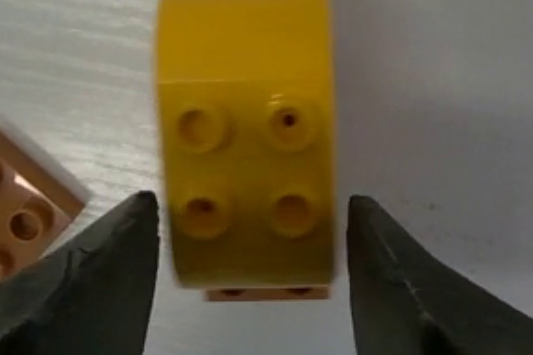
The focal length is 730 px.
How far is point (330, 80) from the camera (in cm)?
13.1
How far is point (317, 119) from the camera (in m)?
0.13
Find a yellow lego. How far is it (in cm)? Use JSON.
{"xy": [243, 58], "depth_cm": 13.1}
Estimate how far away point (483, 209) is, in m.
0.18
